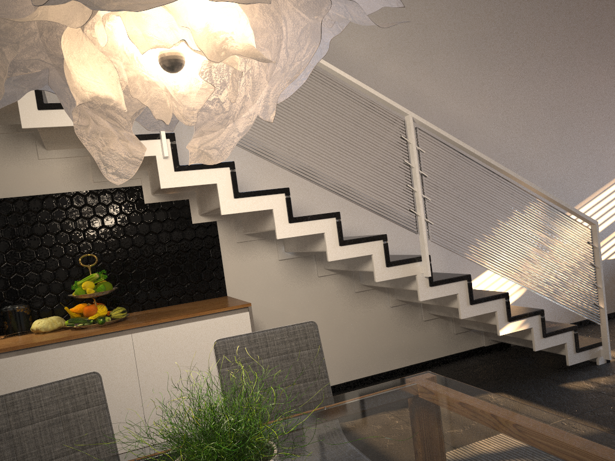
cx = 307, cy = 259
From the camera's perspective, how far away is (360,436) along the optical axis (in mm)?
1452

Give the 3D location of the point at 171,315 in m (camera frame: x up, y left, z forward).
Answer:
(-0.33, 0.80, 3.13)

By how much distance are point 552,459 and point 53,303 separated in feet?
9.97

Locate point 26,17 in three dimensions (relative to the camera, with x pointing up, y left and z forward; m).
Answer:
(0.43, 0.49, 0.94)

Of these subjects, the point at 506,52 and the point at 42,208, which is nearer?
the point at 42,208

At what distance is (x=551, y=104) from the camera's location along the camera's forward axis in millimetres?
4909

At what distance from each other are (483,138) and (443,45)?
86 centimetres

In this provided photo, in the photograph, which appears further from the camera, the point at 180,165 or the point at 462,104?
the point at 462,104

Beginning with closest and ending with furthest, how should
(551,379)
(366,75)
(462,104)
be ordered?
(551,379), (366,75), (462,104)

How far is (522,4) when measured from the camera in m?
4.77

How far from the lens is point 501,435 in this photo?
134 centimetres

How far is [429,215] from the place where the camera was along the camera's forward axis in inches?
129

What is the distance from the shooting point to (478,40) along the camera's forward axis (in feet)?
15.1

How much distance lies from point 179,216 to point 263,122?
108 cm

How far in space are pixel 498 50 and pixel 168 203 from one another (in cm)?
319

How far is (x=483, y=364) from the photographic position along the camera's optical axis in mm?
4313

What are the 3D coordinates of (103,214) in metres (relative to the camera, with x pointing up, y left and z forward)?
(0.29, 1.32, 3.44)

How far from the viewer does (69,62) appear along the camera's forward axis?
104 cm

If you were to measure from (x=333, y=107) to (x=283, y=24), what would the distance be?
1.97m

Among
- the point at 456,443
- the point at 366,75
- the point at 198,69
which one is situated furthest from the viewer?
the point at 366,75

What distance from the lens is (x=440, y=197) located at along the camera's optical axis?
10.9 ft

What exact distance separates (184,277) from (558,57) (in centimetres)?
397

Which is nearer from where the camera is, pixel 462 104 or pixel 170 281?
pixel 170 281
